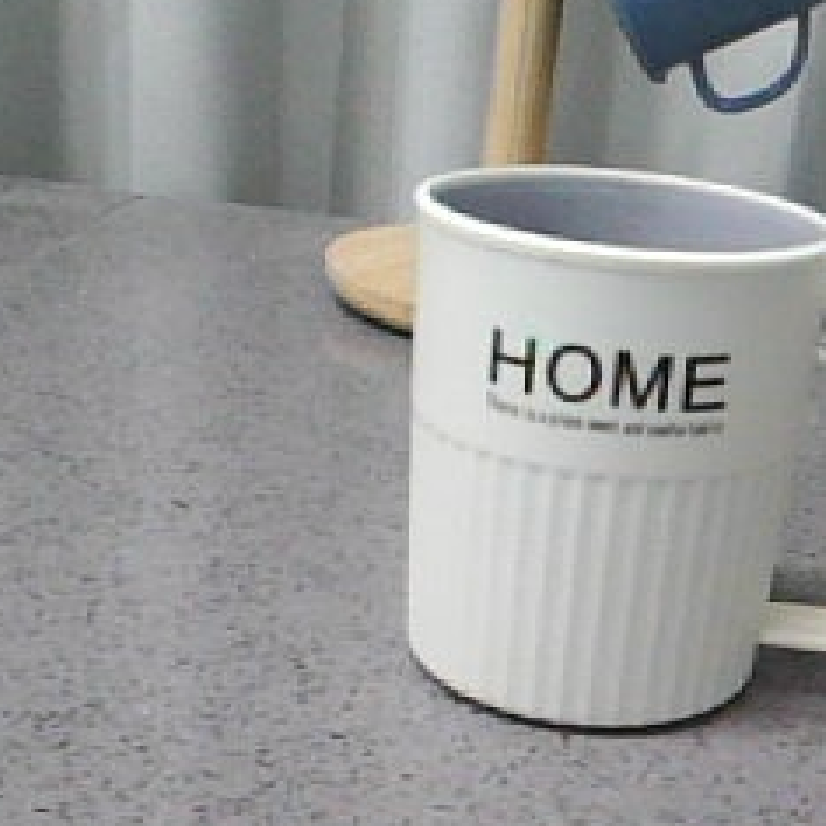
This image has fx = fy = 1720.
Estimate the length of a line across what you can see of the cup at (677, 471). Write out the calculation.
True span ≈ 11.7 cm
Edges: (674, 723), (682, 181)
Span in the image = √((682 − 674)² + (723 − 181)²) = 542 px
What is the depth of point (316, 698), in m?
0.346
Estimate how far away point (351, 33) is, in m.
0.732
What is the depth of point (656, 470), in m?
0.318
